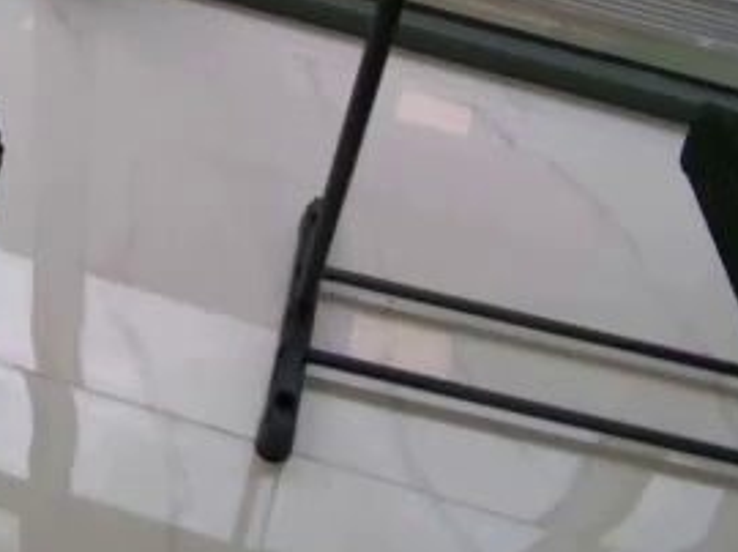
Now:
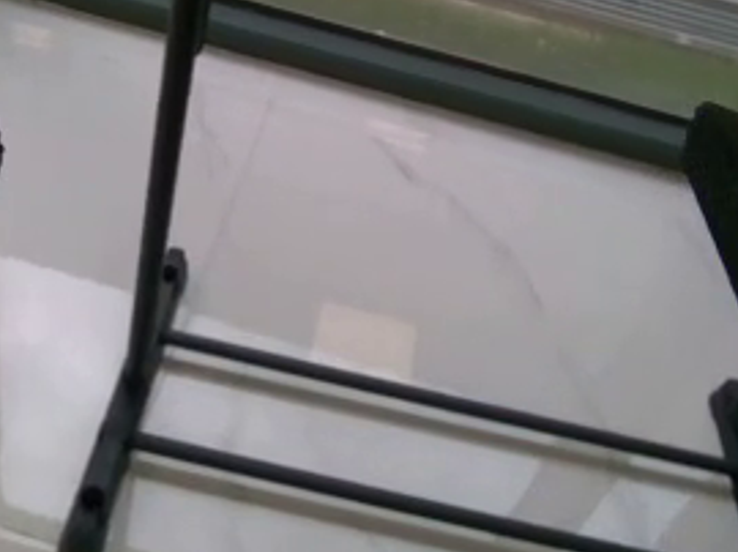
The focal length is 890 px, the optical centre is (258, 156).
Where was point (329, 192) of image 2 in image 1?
[439, 155]
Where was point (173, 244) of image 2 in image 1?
[310, 197]
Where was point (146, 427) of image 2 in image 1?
[315, 344]
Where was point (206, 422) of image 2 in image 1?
[364, 342]
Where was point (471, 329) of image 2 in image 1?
[580, 272]
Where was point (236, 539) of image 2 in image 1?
[404, 438]
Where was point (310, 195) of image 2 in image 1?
[423, 157]
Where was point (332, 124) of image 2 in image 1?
[433, 97]
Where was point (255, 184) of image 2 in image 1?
[373, 147]
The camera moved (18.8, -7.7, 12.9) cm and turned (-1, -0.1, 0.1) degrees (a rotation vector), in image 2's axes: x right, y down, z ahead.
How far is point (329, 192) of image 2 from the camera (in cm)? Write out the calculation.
Match in image 1: (439, 155)
Lens distortion: small
Without the rotation = (439, 155) rotated by (1, 0.1, -0.1) degrees = (441, 139)
Shift in x = 441 - 329 = 112 px
Pixels from centre = 441 - 258 = 183 px
Depth = (focal length × move right - pixels from centre × move ahead) / shift = (890 × 18.8 - 183 × 12.9) / 112 = (16732 - 2360.7) / 112 = 14371.3 / 112 = 128.3 cm
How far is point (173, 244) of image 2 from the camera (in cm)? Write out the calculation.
Match in image 1: (310, 197)
Lens distortion: small
Without the rotation = (310, 197) rotated by (1, 0.1, -0.1) degrees = (312, 181)
Shift in x = 312 - 173 = 139 px
Pixels from centre = 312 - 258 = 54 px
Depth = (focal length × move right - pixels from centre × move ahead) / shift = (890 × 18.8 - 54 × 12.9) / 139 = (16732 - 696.6) / 139 = 16035.4 / 139 = 115.4 cm
